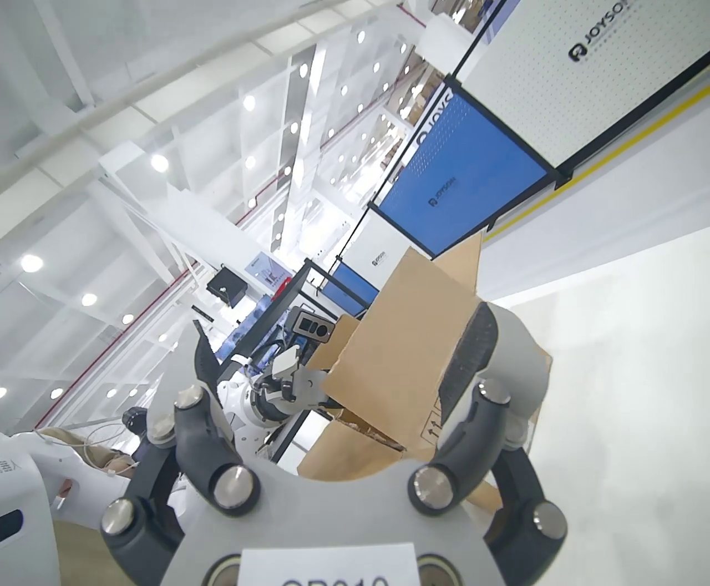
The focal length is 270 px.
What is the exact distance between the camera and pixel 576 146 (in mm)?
1824

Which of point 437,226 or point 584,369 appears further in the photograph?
point 437,226

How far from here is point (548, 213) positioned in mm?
1950

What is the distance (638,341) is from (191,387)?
1.484 ft

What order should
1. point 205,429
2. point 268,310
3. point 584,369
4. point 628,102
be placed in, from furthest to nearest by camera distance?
point 628,102 → point 268,310 → point 584,369 → point 205,429

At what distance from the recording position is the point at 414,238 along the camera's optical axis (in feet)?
11.092

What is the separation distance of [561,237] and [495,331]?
2053 millimetres

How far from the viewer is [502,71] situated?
173.9cm

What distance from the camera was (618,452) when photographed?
0.821 feet

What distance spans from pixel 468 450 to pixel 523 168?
8.870 ft

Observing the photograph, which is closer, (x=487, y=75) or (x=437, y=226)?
(x=487, y=75)

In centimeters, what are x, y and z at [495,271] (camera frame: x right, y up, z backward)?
(117.6, 13.0, -214.7)

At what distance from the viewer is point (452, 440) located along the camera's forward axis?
0.216ft

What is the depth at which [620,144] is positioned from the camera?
1.615m

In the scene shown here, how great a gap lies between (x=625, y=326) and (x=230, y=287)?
14.578 feet

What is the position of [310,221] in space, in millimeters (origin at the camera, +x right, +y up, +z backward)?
(-880, 1450, -5979)

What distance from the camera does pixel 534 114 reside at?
1.822 m

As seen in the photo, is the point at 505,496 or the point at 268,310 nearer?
the point at 505,496

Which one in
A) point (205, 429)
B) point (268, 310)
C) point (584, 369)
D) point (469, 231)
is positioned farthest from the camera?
point (469, 231)

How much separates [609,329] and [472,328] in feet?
1.307

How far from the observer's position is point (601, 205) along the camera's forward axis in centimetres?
148.9

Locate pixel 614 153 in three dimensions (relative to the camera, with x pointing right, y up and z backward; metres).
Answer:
(1.734, 0.878, -1.621)

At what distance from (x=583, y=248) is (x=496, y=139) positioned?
1.181 metres
